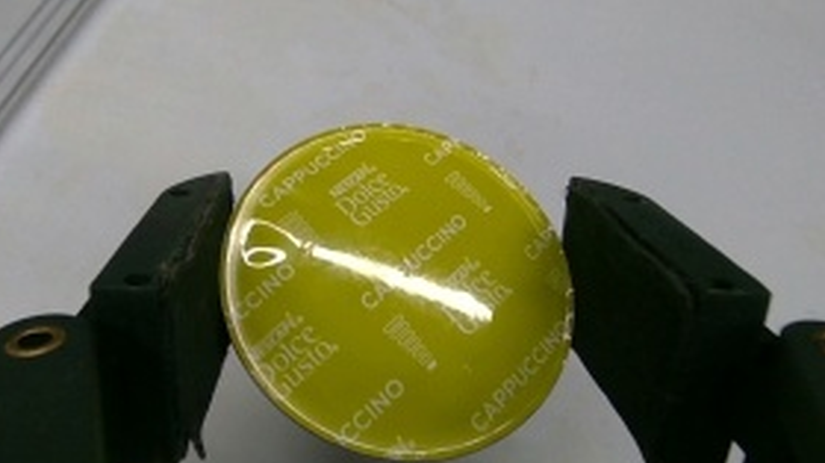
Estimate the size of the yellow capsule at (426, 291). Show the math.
Physical span ≈ 4.7 cm
Opposite edges: (225, 291), (570, 291)
Span in the image = 570 - 225 = 345 px
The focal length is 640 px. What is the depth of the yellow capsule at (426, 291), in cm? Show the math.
Distance = focal length · physical span / span in the image = 640 · 4.7 / 345 = 8.7 cm
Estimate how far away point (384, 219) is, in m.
0.089
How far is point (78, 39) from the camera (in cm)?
20.2
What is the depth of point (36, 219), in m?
0.166
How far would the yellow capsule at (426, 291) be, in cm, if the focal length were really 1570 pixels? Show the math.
Distance = focal length · physical span / span in the image = 1570 · 4.7 / 345 = 21.4 cm
